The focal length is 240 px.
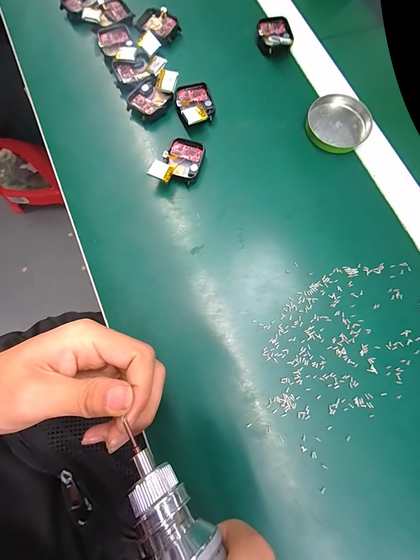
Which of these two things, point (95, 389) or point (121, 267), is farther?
point (121, 267)

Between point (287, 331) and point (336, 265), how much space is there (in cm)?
7.9

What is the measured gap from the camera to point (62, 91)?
0.277 m

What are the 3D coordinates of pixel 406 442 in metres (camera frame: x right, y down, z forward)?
(0.164, 0.136, 0.202)

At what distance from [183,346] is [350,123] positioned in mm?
296

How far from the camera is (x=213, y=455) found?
0.192 m

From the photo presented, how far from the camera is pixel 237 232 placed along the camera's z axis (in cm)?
23.7

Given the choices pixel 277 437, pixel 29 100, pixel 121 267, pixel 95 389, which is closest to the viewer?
pixel 95 389

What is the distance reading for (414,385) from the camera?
20.7cm

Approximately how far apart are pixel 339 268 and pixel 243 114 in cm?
19.9

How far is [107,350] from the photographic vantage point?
145 mm

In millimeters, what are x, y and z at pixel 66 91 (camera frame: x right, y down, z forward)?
(-163, -215, 276)

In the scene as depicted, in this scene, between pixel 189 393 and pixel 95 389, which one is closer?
pixel 95 389

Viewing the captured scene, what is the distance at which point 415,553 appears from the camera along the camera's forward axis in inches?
7.36

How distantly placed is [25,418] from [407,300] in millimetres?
300

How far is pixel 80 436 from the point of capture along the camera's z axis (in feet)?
0.798

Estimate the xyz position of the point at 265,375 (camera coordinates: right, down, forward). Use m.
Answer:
(0.047, 0.082, 0.208)

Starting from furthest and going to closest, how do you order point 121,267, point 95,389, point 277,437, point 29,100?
point 29,100
point 121,267
point 277,437
point 95,389

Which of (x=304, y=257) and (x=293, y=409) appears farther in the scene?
(x=304, y=257)

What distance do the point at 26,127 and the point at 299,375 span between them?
2.534 ft

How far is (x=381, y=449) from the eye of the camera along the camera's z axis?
0.201m

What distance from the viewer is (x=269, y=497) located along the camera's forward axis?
0.622 ft
